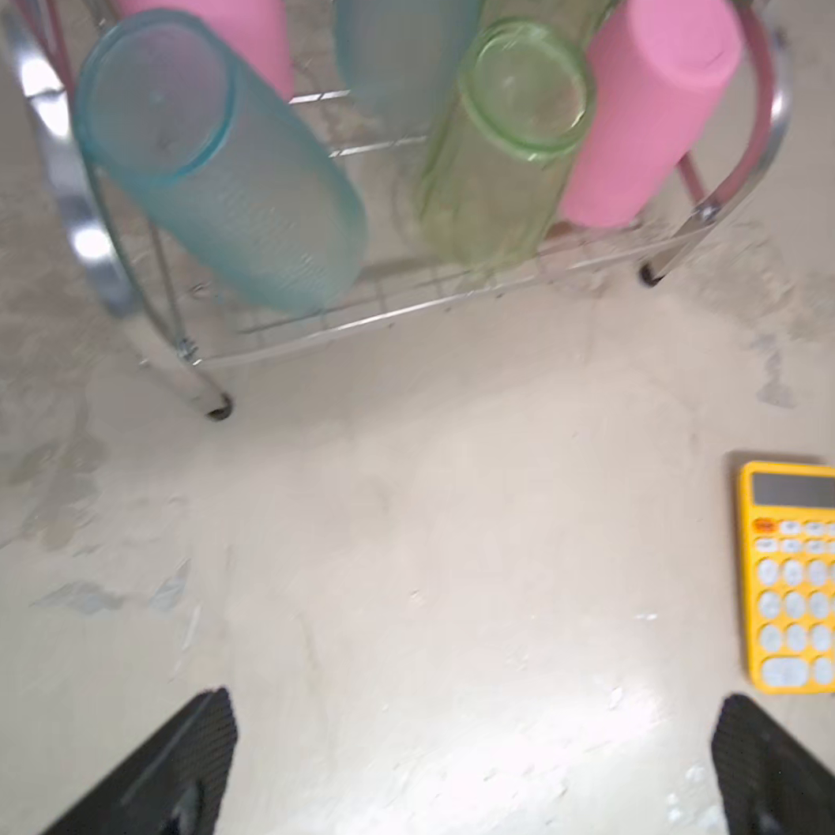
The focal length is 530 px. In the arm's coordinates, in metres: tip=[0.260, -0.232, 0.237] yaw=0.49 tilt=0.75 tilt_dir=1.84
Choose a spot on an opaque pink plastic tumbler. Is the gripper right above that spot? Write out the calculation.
Opaque pink plastic tumbler: at (663, 56)
Spot straight below the gripper: (387, 624)
Error right in the picture ~ 0.104 m
Error up in the picture ~ 0.233 m
Picture right, in the arm's axes = (cos(yaw), sin(yaw)) = (cos(0.49), sin(0.49)) = (0.882, 0.471)
Picture up, in the arm's axes = (-sin(yaw), cos(yaw)) = (-0.471, 0.882)
Move = error right * picture right + error up * picture up = 0.104 * (0.882, 0.471) + 0.233 * (-0.471, 0.882) = (-0.018, 0.254) m
Goal = tip + move = (0.260, -0.232) + (-0.018, 0.254) = (0.242, 0.022) m
Length of the move = sqrt((-0.018)**2 + 0.254**2) = 0.255 m
Lined up (within 0.02 m)? 0.255 >= 0.02, so no
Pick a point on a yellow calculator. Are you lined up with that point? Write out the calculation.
Yellow calculator: at (795, 498)
Spot straight below the gripper: (387, 624)
Error right in the picture ~ 0.275 m
Error up in the picture ~ 0.071 m
Picture right, in the arm's axes = (cos(yaw), sin(yaw)) = (cos(0.49), sin(0.49)) = (0.882, 0.471)
Picture up, in the arm's axes = (-sin(yaw), cos(yaw)) = (-0.471, 0.882)
Move = error right * picture right + error up * picture up = 0.275 * (0.882, 0.471) + 0.071 * (-0.471, 0.882) = (0.209, 0.192) m
Goal = tip + move = (0.260, -0.232) + (0.209, 0.192) = (0.469, -0.040) m
Length of the move = sqrt(0.209**2 + 0.192**2) = 0.284 m
Lined up (within 0.02 m)? 0.284 >= 0.02, so no
